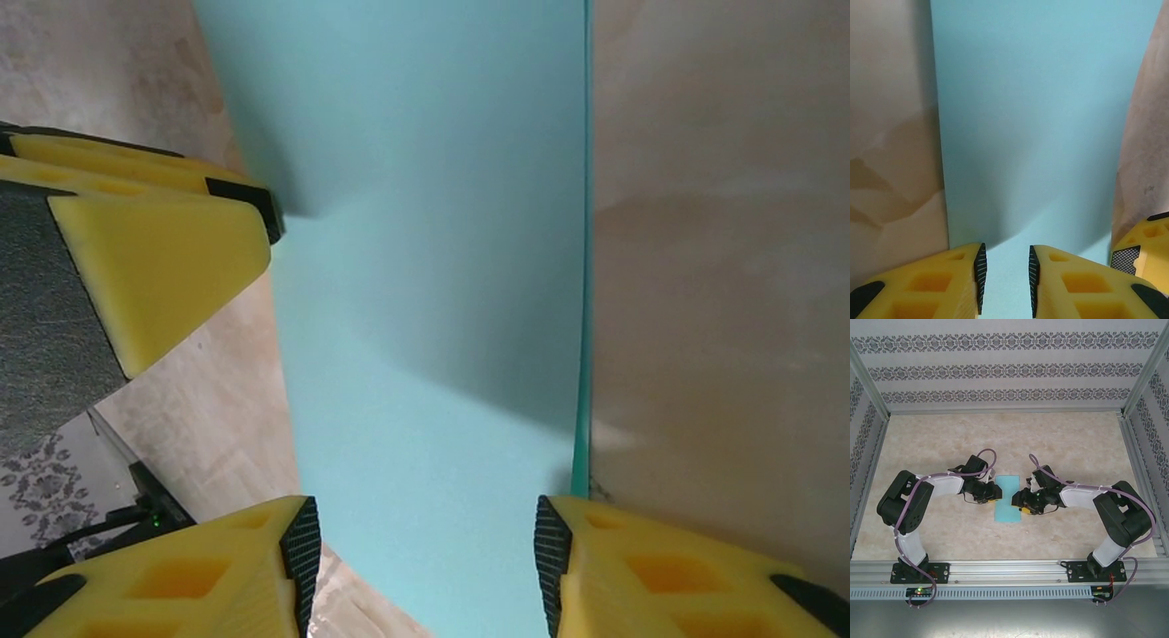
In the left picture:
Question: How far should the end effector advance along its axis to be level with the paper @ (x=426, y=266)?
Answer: Along the gripper's pointing direction, the paper @ (x=426, y=266) lies ahead of the fingertips by 2.9 centimetres.

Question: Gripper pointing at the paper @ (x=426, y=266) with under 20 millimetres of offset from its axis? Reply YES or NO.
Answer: NO

